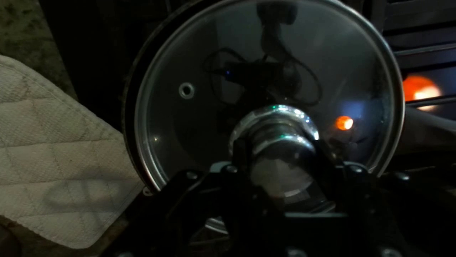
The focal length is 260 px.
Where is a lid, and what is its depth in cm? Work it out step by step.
Location: (258, 54)
Opposite edges: (137, 99), (400, 79)
Apparent size = √((400 - 137)² + (99 - 79)²) = 264 px
Real size ≈ 18.1 cm
Depth = focal length × real size / apparent size = 260 × 18.1 / 264 = 17.8 cm
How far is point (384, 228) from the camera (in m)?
0.080
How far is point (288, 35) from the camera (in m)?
0.168
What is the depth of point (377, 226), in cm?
8.0
